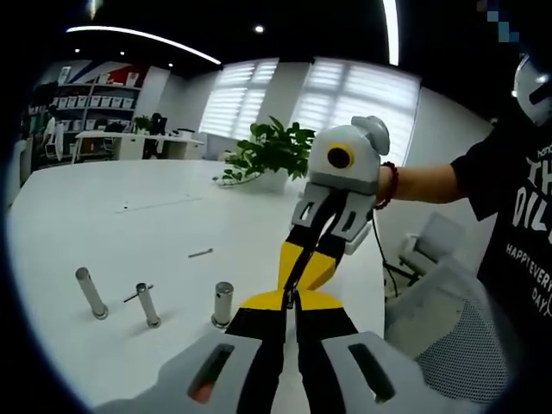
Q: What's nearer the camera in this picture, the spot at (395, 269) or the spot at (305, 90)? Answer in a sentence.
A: In the depth comparison of the spot at (395, 269) and the spot at (305, 90), the closer one is the spot at (395, 269).
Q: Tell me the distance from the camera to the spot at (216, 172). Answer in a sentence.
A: Relative to the camera, the spot at (216, 172) sits at a depth of 92.0 centimeters.
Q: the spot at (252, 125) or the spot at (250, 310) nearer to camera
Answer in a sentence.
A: Checking the spot at (252, 125) against the spot at (250, 310), the one with less depth is the spot at (250, 310).
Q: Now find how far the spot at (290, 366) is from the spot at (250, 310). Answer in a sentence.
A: Between the spot at (250, 310) and the spot at (290, 366), the distance is 14.8 centimeters.
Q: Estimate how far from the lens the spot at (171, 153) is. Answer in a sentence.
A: From the viewpoint of this photo, the spot at (171, 153) is 298.2 centimeters away.
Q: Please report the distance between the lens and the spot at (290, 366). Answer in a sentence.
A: From the viewpoint of this photo, the spot at (290, 366) is 15.2 centimeters away.
